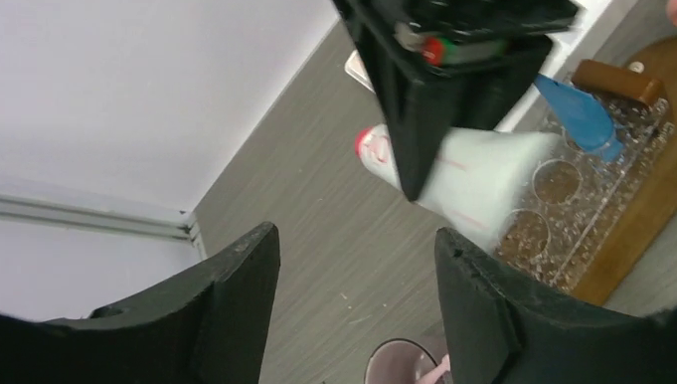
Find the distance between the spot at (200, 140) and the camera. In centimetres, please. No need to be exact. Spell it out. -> seventy-eight centimetres
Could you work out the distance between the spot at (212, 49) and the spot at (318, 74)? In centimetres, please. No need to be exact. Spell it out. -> seventeen centimetres
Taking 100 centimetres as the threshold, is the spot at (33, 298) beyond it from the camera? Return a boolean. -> false
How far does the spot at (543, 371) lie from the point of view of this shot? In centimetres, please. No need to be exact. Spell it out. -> six centimetres
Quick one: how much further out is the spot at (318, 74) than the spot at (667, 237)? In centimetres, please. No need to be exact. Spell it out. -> thirty-five centimetres
